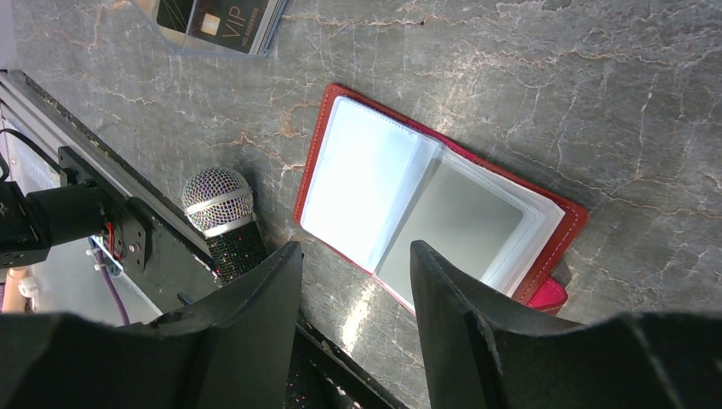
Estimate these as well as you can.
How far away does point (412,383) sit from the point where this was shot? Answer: 25.3 cm
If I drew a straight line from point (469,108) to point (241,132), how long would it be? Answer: 17.7 cm
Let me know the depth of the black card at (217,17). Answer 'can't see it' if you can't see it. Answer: 23.9 cm
